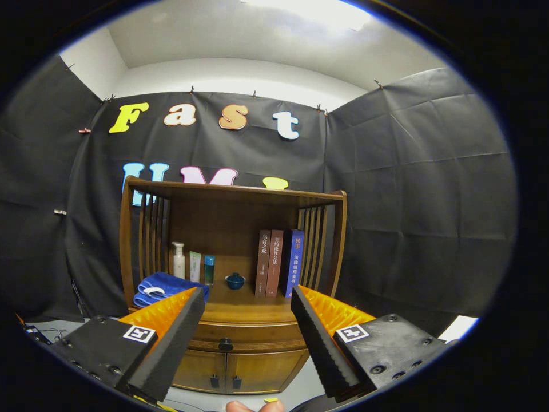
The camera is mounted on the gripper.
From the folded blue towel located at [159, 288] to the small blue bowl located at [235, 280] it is 28 cm.
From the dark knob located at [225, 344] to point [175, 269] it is 36 cm.
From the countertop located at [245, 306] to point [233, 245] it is 30 cm.
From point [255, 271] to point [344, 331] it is 70 cm.
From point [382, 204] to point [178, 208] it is 97 cm.
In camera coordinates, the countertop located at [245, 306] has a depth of 48 cm.
